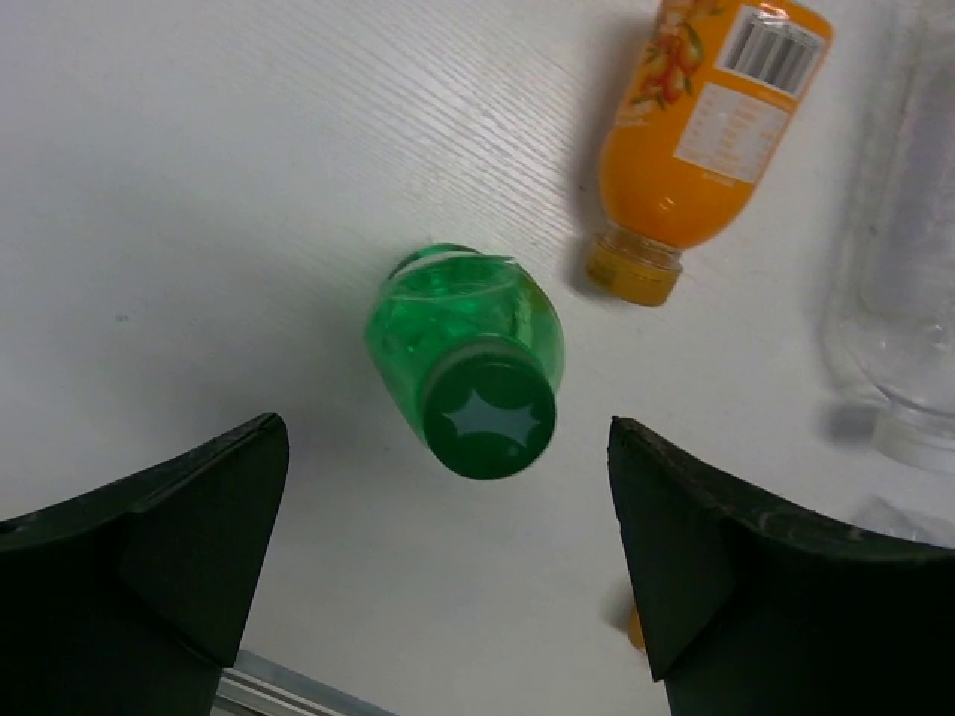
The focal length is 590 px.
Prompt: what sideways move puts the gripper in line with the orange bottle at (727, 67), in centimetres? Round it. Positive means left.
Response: -9

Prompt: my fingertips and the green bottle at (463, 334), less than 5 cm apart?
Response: yes

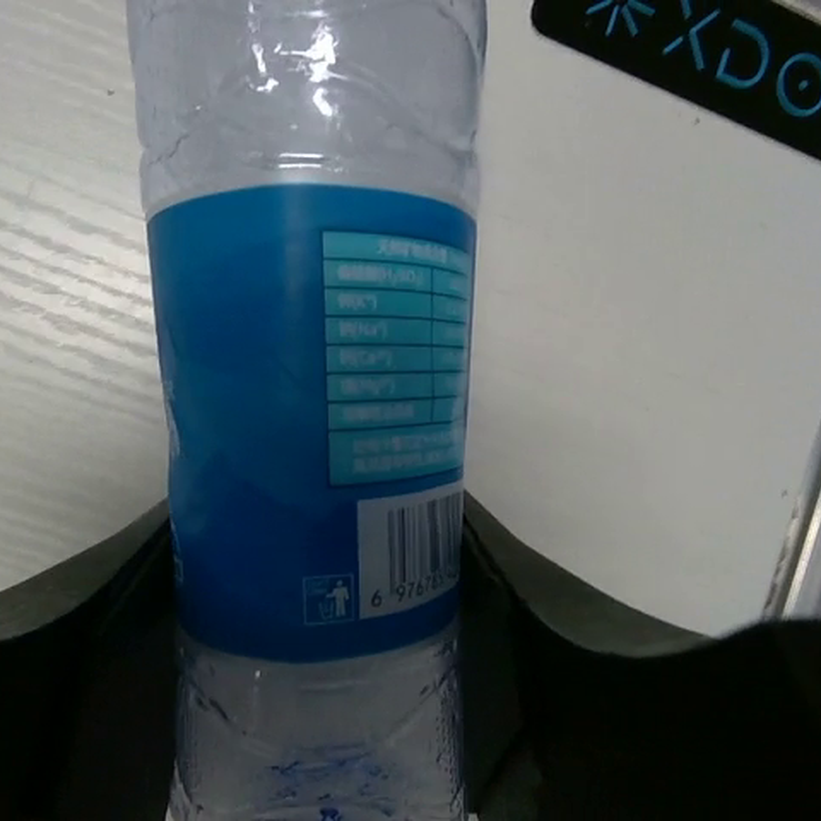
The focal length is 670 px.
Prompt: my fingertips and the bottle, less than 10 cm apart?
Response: yes

